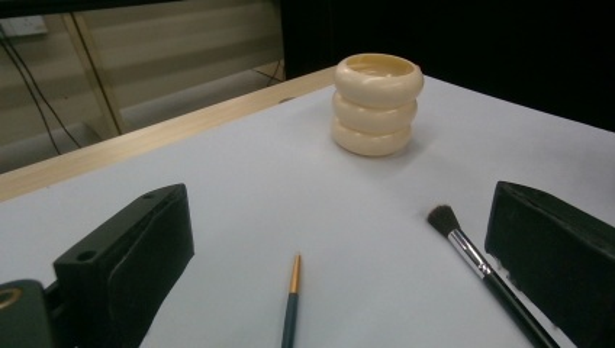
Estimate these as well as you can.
The distance from the camera to the surface at column 39, row 22 exceeds that to the ringed holder at pixel column 377, row 103 by 72 centimetres.
The surface at column 441, row 84 has a depth from the camera of 57 centimetres.
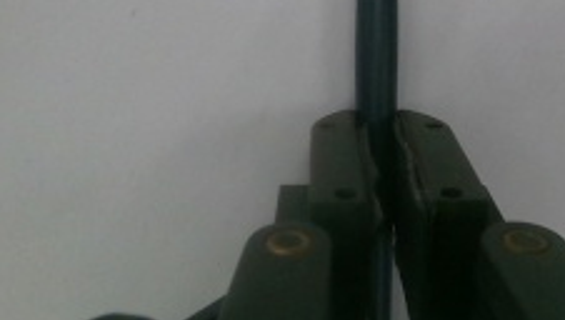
The distance from the camera to the surface at column 226, row 146 exceeds that to the shaft at pixel column 376, row 33 by 2 centimetres.
The surface at column 198, row 266 has a depth from the camera of 12 centimetres.
